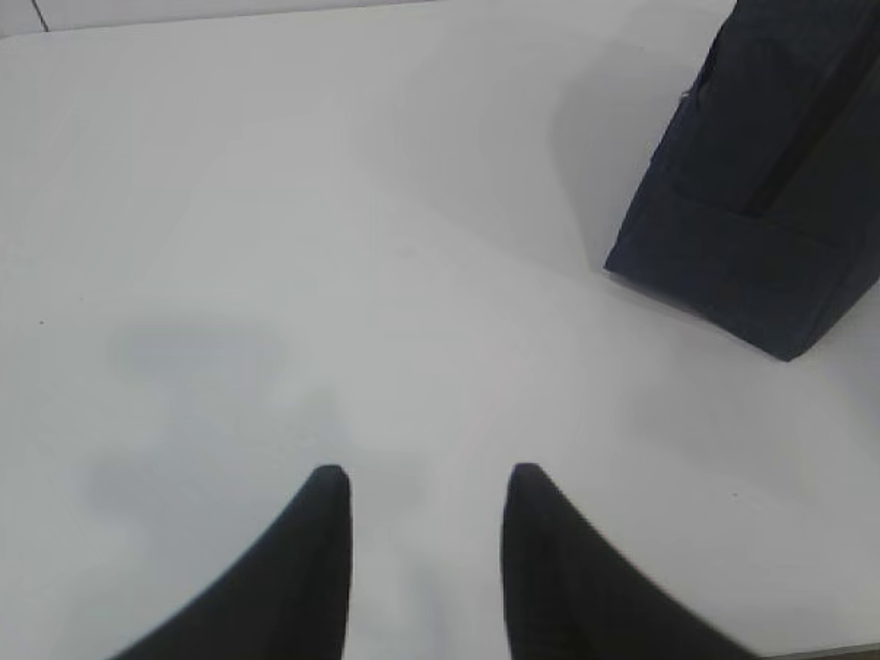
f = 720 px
What's the end-effector-frame vertical offset between the gripper's line and the zipper?
[1] 2.9 in up
[2] 2.9 in down
=> [1]
Are my finger tips less than 19 in off from the bag seen at x=752, y=222?
[1] No
[2] Yes
=> [2]
Would the zipper remain out ahead of the end effector after it moves 4 in forward?
[1] No
[2] Yes
=> [2]
